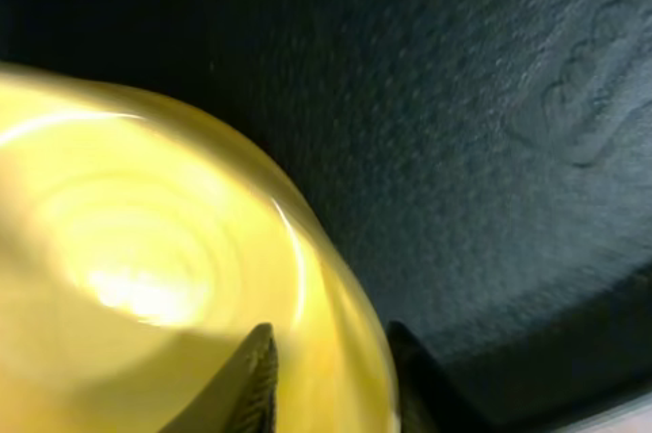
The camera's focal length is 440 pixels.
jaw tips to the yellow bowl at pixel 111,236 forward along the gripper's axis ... 2.0 cm
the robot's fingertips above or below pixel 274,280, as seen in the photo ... Below
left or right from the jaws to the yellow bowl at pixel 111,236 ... Left
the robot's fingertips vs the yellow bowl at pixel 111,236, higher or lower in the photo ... Lower
